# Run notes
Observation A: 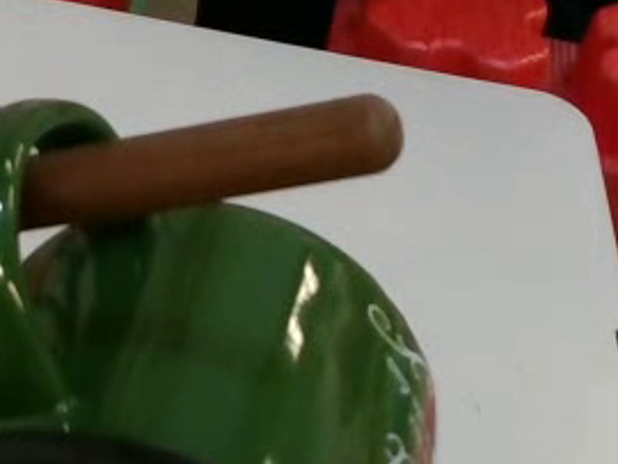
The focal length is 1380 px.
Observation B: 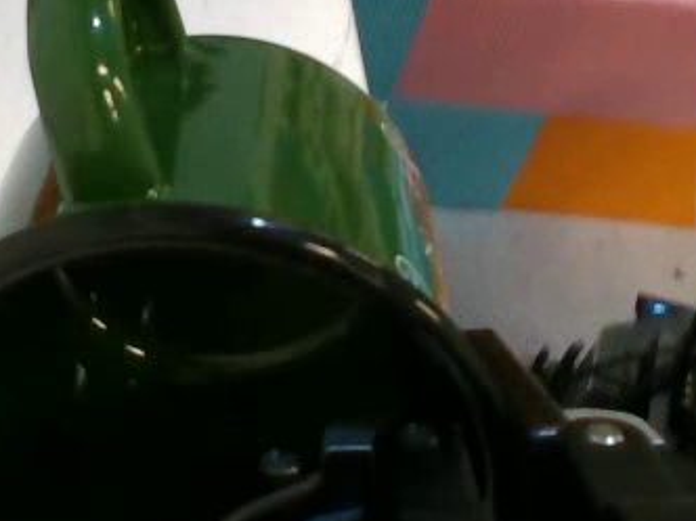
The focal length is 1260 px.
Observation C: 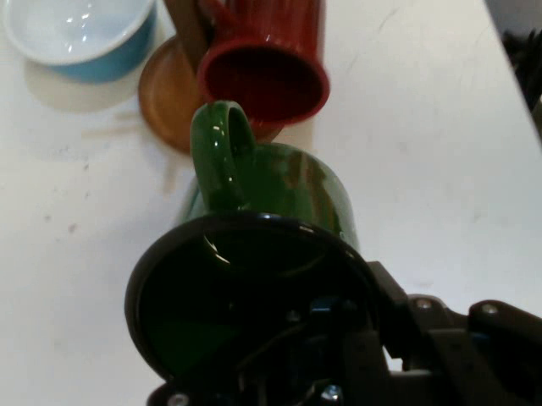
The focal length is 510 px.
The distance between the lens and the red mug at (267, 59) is 45.6 cm.
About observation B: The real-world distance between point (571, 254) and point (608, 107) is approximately 19.3 cm.
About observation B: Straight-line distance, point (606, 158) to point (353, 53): 71.8 cm.
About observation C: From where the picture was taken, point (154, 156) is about 49.1 cm away.
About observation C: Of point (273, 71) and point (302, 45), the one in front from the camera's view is point (302, 45).
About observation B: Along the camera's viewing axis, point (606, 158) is 130.4 cm out.
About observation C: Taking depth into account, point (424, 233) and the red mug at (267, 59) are 20.4 cm apart.
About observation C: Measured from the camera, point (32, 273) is 46.1 cm away.
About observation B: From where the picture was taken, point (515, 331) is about 130.1 cm away.
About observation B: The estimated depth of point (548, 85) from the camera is 120.0 cm.
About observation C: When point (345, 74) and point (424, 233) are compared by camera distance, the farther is point (345, 74).
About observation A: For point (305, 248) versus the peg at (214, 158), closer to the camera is the peg at (214, 158).
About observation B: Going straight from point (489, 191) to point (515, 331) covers 14.9 cm.
